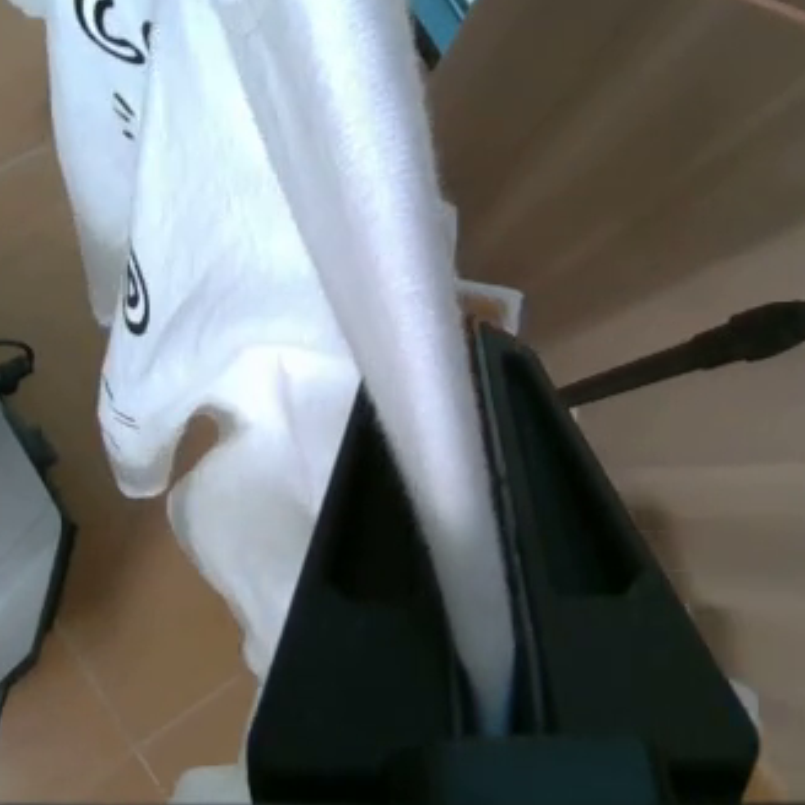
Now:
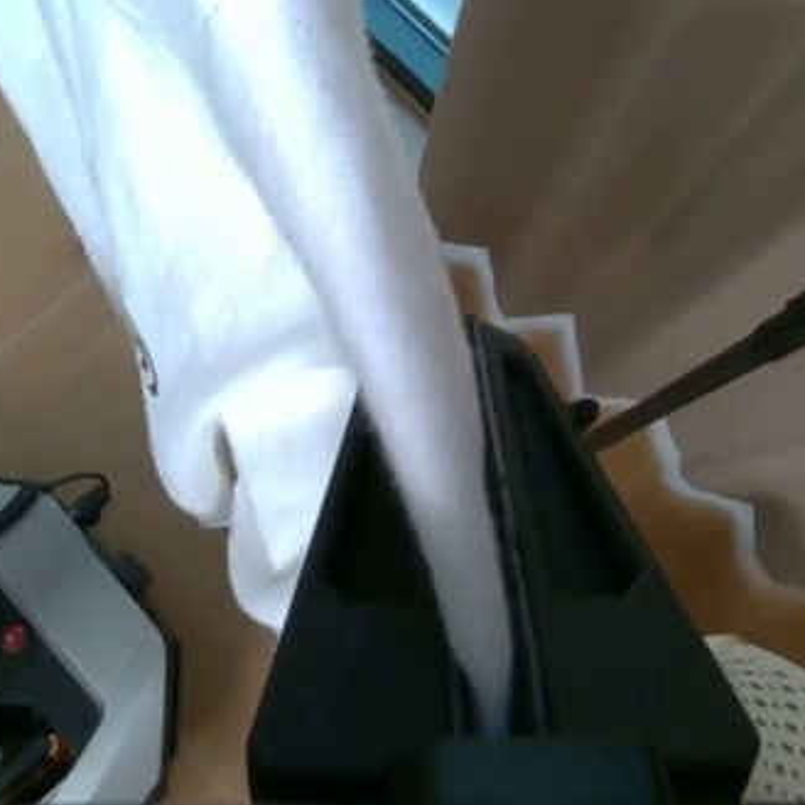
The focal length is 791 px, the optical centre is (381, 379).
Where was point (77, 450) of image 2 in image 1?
[5, 314]
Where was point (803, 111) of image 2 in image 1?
[787, 145]
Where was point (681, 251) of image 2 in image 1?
[640, 252]
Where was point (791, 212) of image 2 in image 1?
[753, 237]
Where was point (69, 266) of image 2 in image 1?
[31, 127]
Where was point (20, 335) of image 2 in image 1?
out of view
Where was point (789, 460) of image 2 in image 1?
[690, 470]
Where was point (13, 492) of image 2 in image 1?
out of view
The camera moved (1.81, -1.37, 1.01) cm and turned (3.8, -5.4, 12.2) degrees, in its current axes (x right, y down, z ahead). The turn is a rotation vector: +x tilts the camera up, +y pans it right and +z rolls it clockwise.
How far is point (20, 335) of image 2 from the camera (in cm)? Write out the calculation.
Same point in image 1: out of view, so can't triangulate
Depth ≈ 118.1 cm
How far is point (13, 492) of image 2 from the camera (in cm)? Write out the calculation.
Same point in image 1: out of view, so can't triangulate
Depth ≈ 88.3 cm
